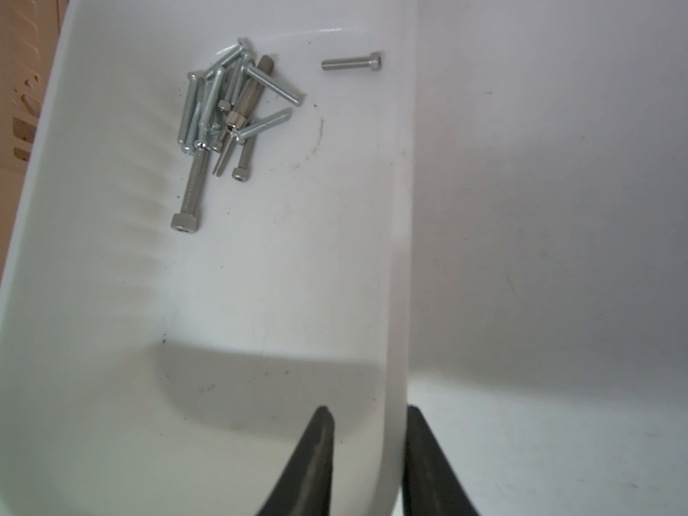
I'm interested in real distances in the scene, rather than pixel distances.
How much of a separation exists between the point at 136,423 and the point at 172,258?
0.08 metres

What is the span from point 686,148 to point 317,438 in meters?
0.20

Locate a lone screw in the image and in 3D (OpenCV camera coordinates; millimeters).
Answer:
(352, 63), at (5, -102, 166)

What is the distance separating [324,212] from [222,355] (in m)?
0.09

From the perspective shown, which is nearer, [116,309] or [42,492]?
[42,492]

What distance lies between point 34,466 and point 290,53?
215mm

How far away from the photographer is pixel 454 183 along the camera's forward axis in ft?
0.51

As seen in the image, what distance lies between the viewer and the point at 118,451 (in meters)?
0.14

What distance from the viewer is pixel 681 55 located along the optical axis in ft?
0.45

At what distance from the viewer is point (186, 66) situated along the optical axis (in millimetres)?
185

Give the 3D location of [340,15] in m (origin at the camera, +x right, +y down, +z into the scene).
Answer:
(-0.001, -0.128, 0.167)

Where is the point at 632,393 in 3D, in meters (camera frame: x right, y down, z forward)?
(0.123, 0.054, 0.121)

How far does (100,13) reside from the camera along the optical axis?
15.1 cm

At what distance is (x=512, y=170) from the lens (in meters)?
0.15

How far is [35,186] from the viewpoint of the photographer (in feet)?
0.45

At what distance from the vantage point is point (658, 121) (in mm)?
136

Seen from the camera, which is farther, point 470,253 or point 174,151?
point 174,151
